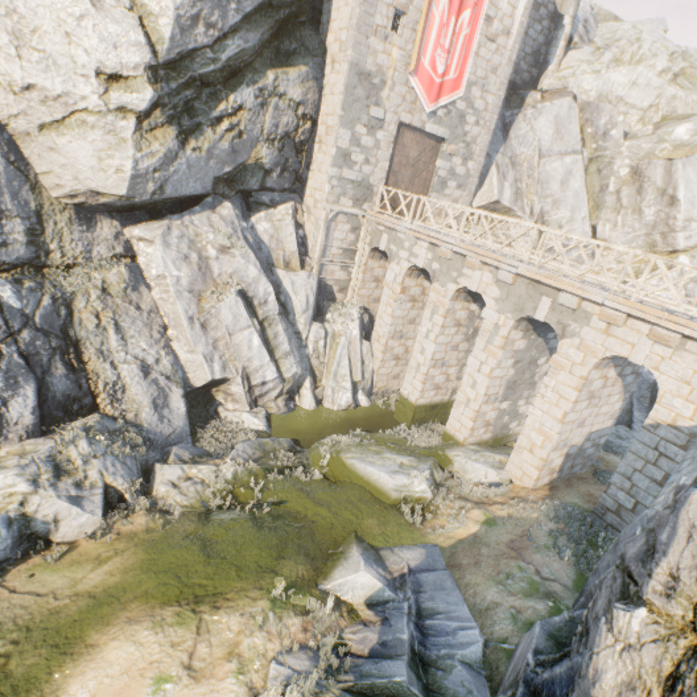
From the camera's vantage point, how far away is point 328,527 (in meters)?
11.4

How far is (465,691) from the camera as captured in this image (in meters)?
7.44

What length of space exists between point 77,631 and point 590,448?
15.9m

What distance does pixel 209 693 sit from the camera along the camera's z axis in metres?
7.23

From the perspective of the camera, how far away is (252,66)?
55.3 ft

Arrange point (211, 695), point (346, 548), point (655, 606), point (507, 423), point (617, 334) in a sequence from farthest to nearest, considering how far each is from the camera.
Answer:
point (507, 423), point (617, 334), point (346, 548), point (211, 695), point (655, 606)

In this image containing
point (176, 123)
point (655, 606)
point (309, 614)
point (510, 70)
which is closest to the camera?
point (655, 606)

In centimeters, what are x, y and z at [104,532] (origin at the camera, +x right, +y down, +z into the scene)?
(-635, 486, 1099)

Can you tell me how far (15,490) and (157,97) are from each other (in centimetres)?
1204

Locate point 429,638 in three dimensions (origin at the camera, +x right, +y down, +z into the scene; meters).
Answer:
(1.72, 6.11, 8.44)

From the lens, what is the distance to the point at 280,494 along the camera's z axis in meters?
12.5

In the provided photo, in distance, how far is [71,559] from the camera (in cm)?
1015

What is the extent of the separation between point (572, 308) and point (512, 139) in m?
17.2

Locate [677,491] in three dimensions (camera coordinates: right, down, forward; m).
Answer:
(6.12, 2.68, 7.46)

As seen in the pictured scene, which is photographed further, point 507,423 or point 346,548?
point 507,423

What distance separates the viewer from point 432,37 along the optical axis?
732 inches

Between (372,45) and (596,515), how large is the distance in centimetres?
1898

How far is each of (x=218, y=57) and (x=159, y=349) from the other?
10167 millimetres

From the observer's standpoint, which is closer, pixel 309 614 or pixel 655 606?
pixel 655 606

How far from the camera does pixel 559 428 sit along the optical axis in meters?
12.8

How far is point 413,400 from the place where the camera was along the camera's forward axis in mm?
18384

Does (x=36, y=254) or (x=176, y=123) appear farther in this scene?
(x=176, y=123)

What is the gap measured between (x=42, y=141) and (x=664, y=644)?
1868 centimetres
